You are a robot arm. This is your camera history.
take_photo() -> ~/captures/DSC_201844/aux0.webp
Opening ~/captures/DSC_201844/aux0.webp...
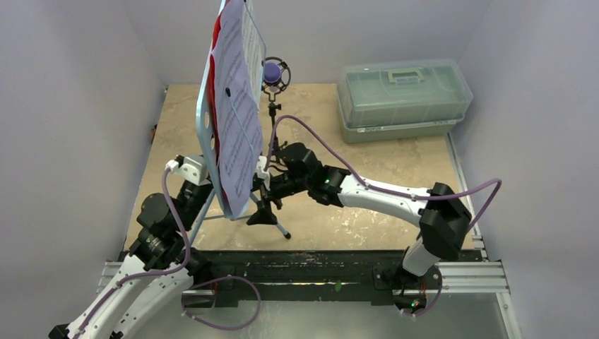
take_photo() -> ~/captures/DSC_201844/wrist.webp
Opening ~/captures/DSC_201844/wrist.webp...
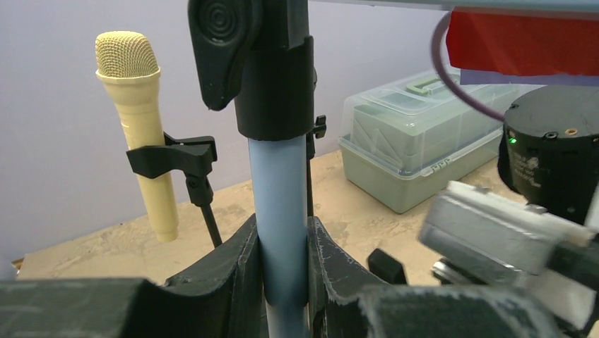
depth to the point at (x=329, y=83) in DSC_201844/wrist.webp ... 78cm.
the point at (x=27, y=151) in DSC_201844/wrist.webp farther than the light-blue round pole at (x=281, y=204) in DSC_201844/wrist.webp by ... 46cm.
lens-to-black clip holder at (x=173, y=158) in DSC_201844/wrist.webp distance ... 30cm.
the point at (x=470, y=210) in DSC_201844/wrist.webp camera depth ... 11cm.
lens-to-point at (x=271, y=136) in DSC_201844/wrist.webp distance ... 9cm.
